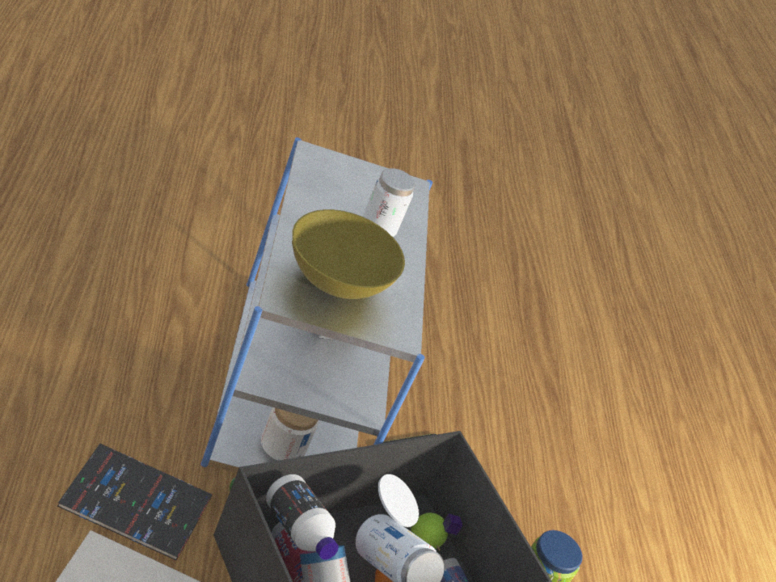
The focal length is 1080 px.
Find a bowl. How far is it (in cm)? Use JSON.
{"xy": [346, 254], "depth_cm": 172.4}
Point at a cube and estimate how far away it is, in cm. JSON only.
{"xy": [453, 524], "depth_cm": 176.1}
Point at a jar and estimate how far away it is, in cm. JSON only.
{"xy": [558, 555], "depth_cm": 176.2}
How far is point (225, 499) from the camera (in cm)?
175.4
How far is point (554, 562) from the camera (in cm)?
174.9
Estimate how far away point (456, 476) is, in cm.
181.4
